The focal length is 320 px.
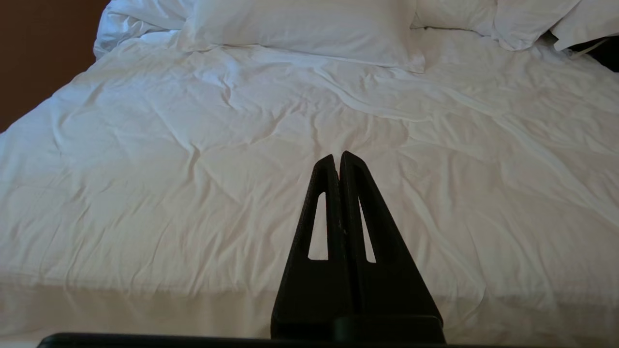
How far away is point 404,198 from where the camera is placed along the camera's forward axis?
53.3 cm

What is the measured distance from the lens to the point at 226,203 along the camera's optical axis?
540 mm

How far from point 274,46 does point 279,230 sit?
72.6 cm

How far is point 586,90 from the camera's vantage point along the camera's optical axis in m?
0.784

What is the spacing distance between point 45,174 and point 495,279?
0.821 metres

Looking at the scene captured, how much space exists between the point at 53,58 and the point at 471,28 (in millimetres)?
2108

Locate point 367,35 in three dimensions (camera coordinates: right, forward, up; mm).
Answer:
(169, 924, 422)

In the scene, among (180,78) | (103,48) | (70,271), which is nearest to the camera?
(70,271)

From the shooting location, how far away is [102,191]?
0.570 metres

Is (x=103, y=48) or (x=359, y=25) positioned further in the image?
(x=103, y=48)

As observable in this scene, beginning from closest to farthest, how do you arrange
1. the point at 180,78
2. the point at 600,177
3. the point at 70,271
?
the point at 70,271
the point at 600,177
the point at 180,78

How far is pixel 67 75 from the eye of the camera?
178.5cm

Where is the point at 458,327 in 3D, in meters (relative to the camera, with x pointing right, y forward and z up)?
(0.218, 0.455, -0.223)

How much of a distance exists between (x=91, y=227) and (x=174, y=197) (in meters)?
0.139

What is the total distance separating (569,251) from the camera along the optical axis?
45.1 cm

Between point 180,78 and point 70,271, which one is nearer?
point 70,271

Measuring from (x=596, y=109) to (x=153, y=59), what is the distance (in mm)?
1228

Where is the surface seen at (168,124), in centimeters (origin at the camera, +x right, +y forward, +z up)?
(-33.4, 72.3, 12.3)

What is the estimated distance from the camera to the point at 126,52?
104.6cm

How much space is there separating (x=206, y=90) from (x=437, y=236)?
0.687 m

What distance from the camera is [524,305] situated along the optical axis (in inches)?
16.97

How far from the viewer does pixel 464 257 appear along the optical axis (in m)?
0.459
